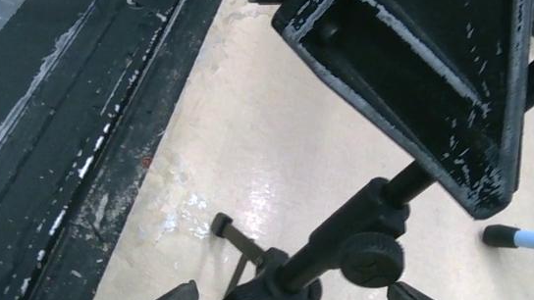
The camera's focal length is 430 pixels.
Operator: Suppose you skip the leg hub at x=297, y=287 except when it is farther from the camera than the black rail at x=72, y=144. Do you skip the leg hub at x=297, y=287?
Robot: yes
Operator: Would turning the camera right reduce the error in centring the black rail at x=72, y=144?
Robot: no
Operator: Someone behind the camera has a finger on the leg hub at x=297, y=287. Should I tell them to slide it right or left to reach the black rail at x=72, y=144?
Robot: left
Operator: Would it be correct to say the black rail at x=72, y=144 sits farther from the lens than the leg hub at x=297, y=287?
Robot: yes
